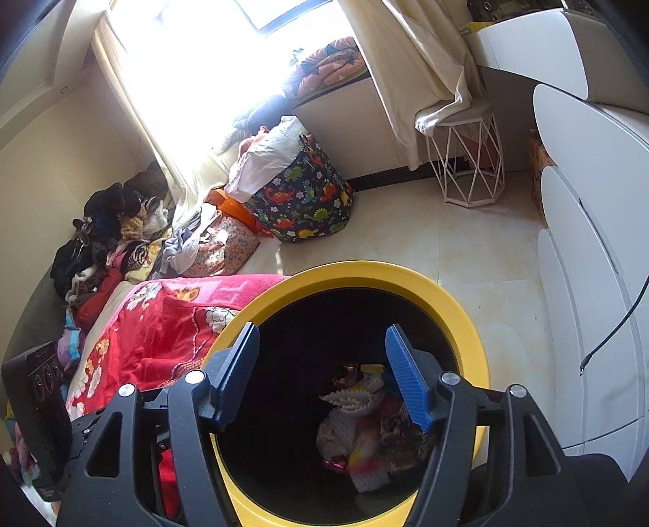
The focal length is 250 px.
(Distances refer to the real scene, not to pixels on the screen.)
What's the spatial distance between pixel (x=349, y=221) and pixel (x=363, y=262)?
3.7ft.

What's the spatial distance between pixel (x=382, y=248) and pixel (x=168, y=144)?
5.4ft.

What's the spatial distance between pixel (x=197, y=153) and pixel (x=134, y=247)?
2.8ft.

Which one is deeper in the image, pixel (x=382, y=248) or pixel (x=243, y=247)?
Pixel (x=243, y=247).

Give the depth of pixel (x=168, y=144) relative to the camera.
4.6ft.

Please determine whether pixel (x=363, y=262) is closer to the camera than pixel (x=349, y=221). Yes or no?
Yes.

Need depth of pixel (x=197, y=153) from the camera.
5.0ft.

